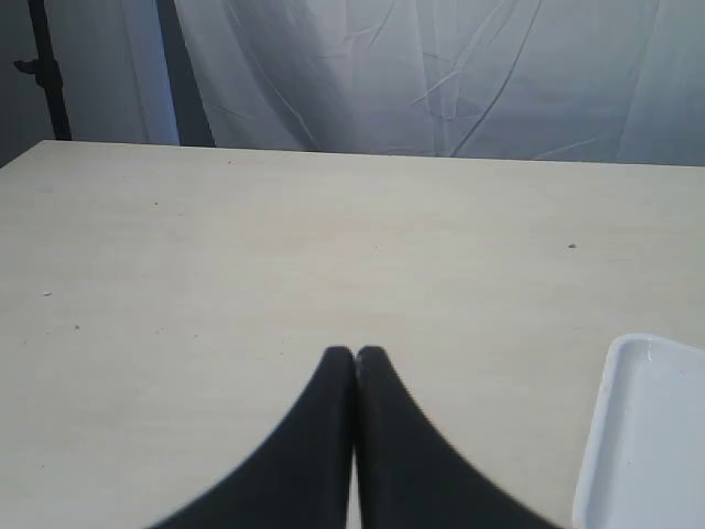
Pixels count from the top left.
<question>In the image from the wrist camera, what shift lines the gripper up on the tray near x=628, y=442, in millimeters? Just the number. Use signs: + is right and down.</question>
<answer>157, 147</answer>
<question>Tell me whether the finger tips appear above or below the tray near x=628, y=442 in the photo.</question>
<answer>above</answer>
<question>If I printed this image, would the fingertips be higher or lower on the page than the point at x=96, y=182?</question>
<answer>lower</answer>
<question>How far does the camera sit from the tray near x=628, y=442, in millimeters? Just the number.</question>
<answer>314</answer>
